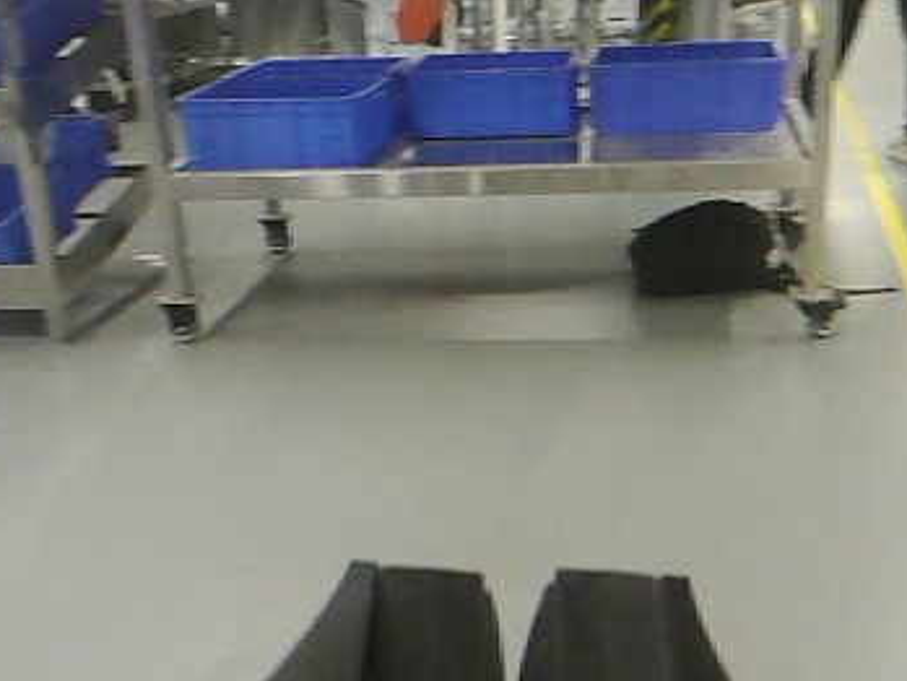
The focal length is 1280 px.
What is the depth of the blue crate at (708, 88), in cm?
278.2
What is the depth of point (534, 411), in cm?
241.1
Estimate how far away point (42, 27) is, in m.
2.892
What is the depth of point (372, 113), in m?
2.740
